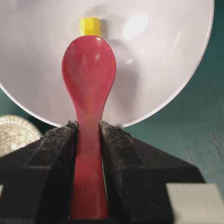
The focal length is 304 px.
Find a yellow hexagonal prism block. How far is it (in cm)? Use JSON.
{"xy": [90, 26], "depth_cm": 22.2}
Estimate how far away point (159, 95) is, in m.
0.198
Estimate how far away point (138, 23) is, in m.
0.223
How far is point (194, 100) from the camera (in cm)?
24.5
